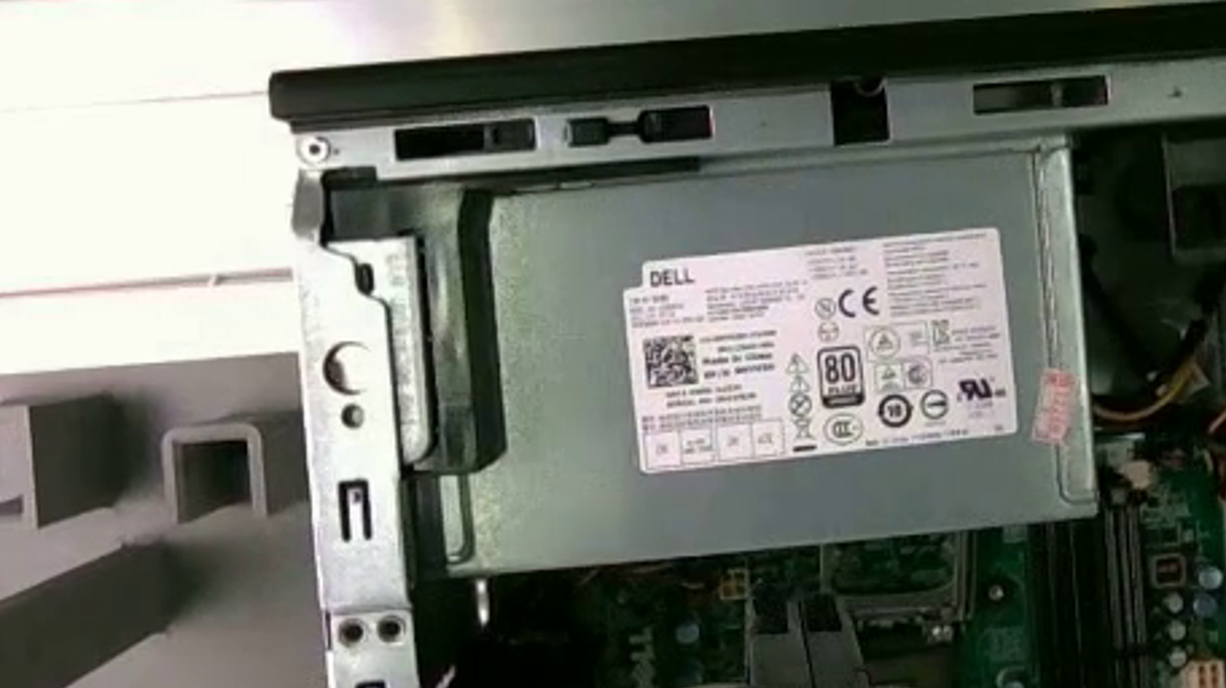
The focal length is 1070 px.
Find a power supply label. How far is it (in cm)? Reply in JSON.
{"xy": [845, 345], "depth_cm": 21.7}
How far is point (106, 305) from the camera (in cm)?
36.6
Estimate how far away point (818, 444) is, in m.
0.217
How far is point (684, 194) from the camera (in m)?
0.215
